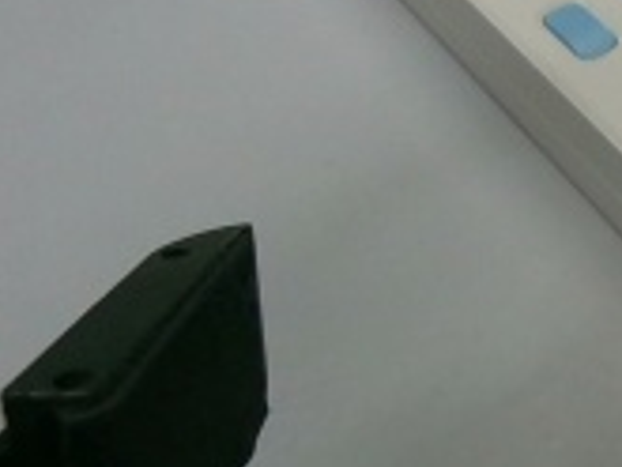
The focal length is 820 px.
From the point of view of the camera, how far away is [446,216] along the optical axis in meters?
0.20

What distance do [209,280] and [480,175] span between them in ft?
0.42

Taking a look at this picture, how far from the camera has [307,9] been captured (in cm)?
24.6

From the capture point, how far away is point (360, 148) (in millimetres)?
215

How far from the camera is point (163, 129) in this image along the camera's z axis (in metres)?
0.23

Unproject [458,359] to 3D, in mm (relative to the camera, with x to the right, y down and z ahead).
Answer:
(33, 28, 178)

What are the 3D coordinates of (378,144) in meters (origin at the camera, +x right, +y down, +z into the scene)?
(0.018, -0.023, 0.214)

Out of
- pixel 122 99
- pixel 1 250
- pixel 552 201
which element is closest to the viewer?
pixel 552 201

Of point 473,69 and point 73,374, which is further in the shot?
point 473,69

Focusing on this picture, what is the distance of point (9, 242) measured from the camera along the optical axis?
0.713 ft

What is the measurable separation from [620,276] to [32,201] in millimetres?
147

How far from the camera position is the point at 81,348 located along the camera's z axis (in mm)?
78

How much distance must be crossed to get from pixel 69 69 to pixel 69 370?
7.39 inches

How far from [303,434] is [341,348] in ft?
0.07

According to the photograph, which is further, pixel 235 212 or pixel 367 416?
pixel 235 212

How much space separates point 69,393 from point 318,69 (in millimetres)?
173

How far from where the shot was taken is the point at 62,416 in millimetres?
70

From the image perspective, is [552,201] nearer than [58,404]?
No

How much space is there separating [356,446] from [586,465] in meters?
0.05

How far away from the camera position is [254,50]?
240mm

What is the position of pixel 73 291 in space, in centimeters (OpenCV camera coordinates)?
(-5.3, 1.3, 20.6)

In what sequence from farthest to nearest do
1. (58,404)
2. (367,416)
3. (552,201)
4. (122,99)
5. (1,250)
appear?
(122,99) > (1,250) > (552,201) > (367,416) > (58,404)

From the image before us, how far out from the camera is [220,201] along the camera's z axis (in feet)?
0.70
